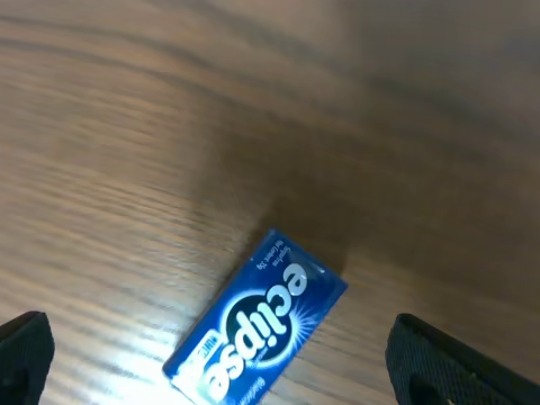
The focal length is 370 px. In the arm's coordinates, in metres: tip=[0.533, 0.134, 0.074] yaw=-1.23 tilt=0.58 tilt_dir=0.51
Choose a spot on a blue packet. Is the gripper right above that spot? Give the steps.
Blue packet: at (237, 350)
Spot straight below the gripper: (228, 300)
Gap right in the image ≈ 0.005 m
Gap up in the image ≈ -0.020 m
Image right, in the arm's axes = (cos(yaw), sin(yaw)) = (cos(-1.23), sin(-1.23)) = (0.334, -0.942)
Image up, in the arm's axes = (-sin(yaw), cos(yaw)) = (0.942, 0.334)
Move = gap right × image right + gap up × image up = 0.005 × (0.334, -0.942) + (-0.020) × (0.942, 0.334) = (-0.017, -0.011) m
Target = tip + move = (0.533, 0.134) + (-0.017, -0.011) = (0.516, 0.123) m
Length of the move = √((-0.017)² + (-0.011)²) = 0.02025 m
Lined up (within 0.02 m)? 0.02025 ≥ 0.02, so no
